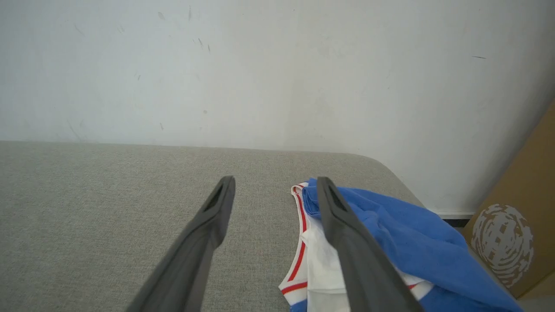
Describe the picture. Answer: Two dark gripper fingers reach over a grey-beige surface where a crumpled blue and white cloth with red trim lies, with a brown panel bearing a round pale design at the right and a scuffed white wall behind.
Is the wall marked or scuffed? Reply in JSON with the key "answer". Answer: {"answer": "yes"}
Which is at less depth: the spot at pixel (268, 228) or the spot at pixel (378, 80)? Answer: The spot at pixel (268, 228) is closer to the camera.
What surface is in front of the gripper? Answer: It is a flat, grey-beige surface with a fabric-like texture, set against a white wall.
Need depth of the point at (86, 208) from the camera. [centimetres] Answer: 26.2 centimetres or so.
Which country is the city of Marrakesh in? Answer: Marrakesh is in Morocco.
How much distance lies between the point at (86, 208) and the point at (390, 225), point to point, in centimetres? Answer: Roughly 37.7 centimetres in a straight line.
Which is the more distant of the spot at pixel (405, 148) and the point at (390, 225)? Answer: That's the spot at pixel (405, 148).
